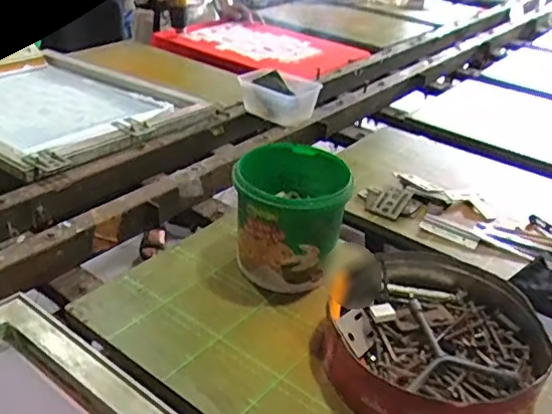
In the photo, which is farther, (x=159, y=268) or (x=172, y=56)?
(x=172, y=56)

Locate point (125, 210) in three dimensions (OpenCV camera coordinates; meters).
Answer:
(-0.240, 0.006, 0.937)

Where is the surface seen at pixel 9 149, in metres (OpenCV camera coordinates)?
(-0.461, -0.100, 1.019)

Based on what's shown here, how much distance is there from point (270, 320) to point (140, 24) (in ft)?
5.074

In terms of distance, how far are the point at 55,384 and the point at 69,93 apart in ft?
2.813

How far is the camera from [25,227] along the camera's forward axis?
3.078ft

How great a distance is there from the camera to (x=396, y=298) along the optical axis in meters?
0.815

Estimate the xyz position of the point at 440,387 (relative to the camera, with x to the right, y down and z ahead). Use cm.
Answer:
(18.9, 20.6, 67.4)

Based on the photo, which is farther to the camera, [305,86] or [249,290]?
[305,86]

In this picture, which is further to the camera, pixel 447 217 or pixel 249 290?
pixel 447 217

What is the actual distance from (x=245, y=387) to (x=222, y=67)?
1.239 metres

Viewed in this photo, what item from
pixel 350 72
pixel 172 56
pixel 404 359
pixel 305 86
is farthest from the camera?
pixel 172 56

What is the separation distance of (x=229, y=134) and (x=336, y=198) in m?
0.532

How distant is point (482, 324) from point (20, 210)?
2.318 feet

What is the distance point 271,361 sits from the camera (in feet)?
2.382

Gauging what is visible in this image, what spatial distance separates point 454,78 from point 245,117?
34.49 inches

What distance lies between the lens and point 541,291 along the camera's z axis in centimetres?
91.3

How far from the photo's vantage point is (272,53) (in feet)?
5.716

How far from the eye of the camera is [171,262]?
35.49 inches

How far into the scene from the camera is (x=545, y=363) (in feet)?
2.367

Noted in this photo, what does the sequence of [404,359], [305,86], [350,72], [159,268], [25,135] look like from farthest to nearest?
[350,72], [305,86], [25,135], [159,268], [404,359]

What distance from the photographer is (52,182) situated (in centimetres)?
98.4

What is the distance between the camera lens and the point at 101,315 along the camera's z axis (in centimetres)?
77.9
